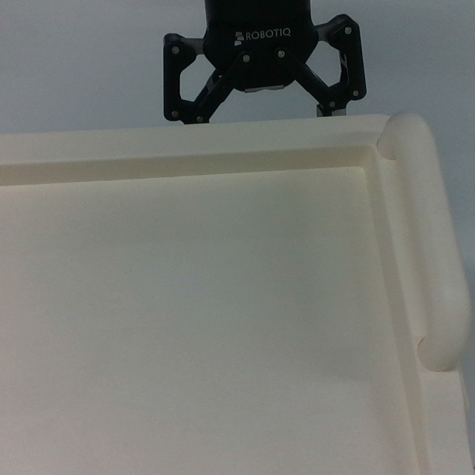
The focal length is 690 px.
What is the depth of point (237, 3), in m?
0.455
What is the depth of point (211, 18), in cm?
47.7
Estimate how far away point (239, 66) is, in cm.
48.8
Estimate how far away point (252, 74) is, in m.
0.501
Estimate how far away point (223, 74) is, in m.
0.493
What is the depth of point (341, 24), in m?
0.496
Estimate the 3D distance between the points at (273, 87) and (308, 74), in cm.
2.7
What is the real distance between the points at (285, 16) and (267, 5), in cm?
1.5
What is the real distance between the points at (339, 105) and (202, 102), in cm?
10.3
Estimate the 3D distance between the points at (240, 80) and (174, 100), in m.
0.050
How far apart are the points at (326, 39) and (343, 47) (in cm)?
1.4
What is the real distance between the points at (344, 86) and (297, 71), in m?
0.044
